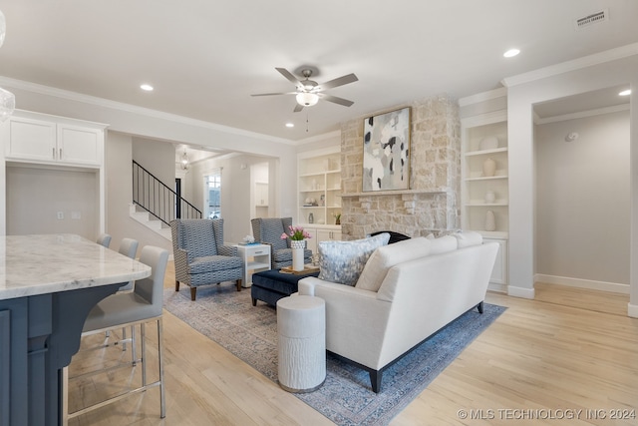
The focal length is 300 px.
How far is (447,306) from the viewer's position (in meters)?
2.53

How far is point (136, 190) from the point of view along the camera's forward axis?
7195 millimetres

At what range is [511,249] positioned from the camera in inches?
158

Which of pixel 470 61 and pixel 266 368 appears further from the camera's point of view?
pixel 470 61

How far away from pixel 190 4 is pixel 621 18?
3.79 metres

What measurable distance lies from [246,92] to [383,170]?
8.15ft

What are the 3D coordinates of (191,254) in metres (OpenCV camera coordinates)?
(-1.79, 0.59, 4.27)

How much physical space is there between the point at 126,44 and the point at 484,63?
396 cm

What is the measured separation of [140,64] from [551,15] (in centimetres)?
423

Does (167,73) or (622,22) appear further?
(167,73)

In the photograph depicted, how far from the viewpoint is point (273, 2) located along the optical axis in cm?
248

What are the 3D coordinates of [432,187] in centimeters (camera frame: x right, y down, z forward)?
(171, -39, 457)

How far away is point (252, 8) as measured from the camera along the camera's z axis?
2.56 m

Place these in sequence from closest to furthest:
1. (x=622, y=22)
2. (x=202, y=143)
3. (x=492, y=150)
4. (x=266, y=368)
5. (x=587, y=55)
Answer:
(x=266, y=368) < (x=622, y=22) < (x=587, y=55) < (x=492, y=150) < (x=202, y=143)

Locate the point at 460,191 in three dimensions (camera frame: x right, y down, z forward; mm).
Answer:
(2222, -346, 4762)

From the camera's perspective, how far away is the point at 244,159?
8.65 metres

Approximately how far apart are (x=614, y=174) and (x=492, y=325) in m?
3.12

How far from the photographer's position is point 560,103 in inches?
160

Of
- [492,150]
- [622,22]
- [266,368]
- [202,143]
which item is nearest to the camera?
[266,368]

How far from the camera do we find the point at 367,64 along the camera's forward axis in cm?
356

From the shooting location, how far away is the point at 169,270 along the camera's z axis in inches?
231

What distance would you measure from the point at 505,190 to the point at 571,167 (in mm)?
1018

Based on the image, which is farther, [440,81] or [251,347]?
[440,81]
